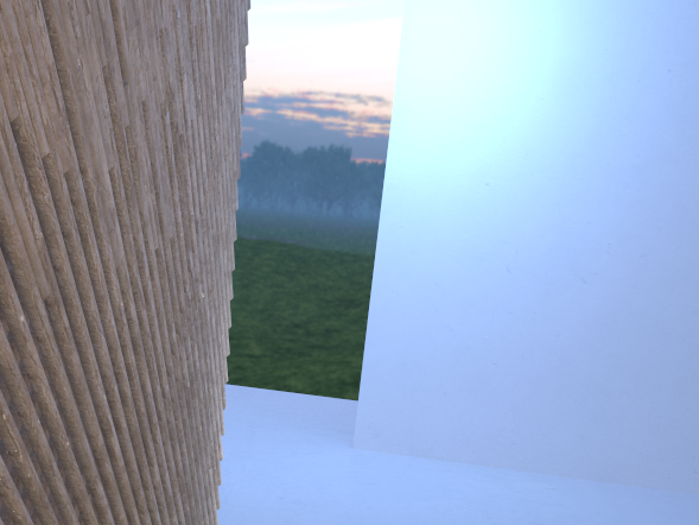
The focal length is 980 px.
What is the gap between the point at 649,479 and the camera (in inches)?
334

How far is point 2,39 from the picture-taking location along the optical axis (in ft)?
5.29

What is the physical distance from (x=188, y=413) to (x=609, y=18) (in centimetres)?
597

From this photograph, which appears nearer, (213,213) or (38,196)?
(38,196)

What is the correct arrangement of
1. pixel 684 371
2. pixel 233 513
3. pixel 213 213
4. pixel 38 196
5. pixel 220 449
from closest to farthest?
pixel 38 196 < pixel 213 213 < pixel 220 449 < pixel 233 513 < pixel 684 371

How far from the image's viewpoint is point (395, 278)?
8748mm

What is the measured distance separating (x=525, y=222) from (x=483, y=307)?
0.68m

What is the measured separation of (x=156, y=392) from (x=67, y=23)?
1159 millimetres

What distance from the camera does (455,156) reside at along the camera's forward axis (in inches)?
341

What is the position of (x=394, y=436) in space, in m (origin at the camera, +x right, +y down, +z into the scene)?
(0.41, 1.42, 8.77)

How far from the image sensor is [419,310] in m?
8.72

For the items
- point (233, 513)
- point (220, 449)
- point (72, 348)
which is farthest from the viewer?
point (233, 513)

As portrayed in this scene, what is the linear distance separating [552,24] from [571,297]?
6.18 feet

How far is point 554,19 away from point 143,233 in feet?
21.1

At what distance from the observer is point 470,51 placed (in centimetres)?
864

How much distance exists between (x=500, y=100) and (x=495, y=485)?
285cm

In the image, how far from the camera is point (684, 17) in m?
8.45

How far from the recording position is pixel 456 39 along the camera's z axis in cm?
866

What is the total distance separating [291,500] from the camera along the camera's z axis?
22.5ft

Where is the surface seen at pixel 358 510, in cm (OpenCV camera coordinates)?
(8, 161, 680)

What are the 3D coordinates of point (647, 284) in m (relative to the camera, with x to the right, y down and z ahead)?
(2.36, 0.20, 8.48)

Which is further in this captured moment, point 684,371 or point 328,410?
point 328,410

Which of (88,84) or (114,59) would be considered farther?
(114,59)
